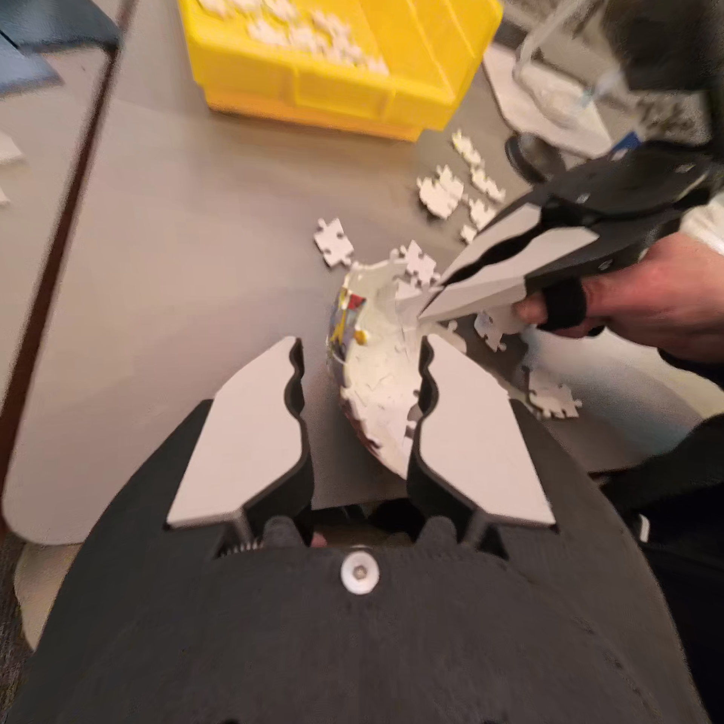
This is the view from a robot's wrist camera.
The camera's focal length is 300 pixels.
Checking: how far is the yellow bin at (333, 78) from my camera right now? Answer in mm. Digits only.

214

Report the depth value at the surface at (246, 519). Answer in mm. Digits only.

62

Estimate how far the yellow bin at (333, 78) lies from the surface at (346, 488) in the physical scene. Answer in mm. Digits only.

276

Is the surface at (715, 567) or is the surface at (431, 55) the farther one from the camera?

surface at (431, 55)

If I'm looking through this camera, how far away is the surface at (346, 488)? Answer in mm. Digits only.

176

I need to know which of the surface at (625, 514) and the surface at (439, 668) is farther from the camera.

surface at (625, 514)

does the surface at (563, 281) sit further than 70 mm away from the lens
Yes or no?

Yes

